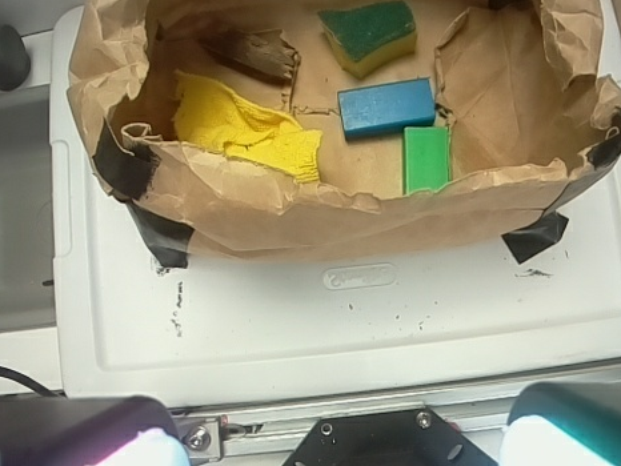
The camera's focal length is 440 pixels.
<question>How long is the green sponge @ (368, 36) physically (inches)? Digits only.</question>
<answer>2.2</answer>
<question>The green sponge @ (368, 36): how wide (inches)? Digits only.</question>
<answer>1.5</answer>
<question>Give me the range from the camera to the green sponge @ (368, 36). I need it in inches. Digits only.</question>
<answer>11.0</answer>
